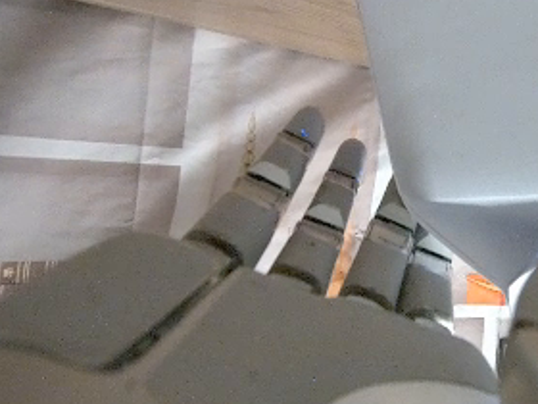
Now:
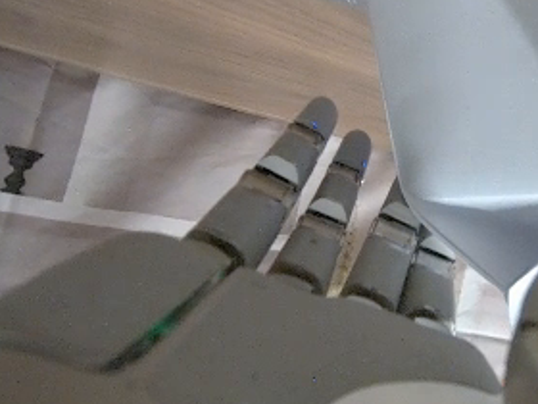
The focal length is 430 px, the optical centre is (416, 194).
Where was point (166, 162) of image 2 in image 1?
[7, 71]
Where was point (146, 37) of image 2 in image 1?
out of view
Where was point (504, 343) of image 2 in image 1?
hidden
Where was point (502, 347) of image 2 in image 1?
hidden
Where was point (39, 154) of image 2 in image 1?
out of view
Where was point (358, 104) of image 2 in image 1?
out of view
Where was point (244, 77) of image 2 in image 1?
out of view
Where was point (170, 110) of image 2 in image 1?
out of view
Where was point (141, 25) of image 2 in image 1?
out of view
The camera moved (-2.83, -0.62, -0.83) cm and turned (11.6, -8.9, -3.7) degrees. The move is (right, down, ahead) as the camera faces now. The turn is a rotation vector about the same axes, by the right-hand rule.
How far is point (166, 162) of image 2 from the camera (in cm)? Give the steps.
Same point in image 1: (7, 71)
Lens distortion: small, but non-square pixels can throw off triangulation
Depth by eye ~ 44.7 cm
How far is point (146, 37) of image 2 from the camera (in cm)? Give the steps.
Same point in image 1: out of view, so can't triangulate
Depth by eye ~ 34.7 cm
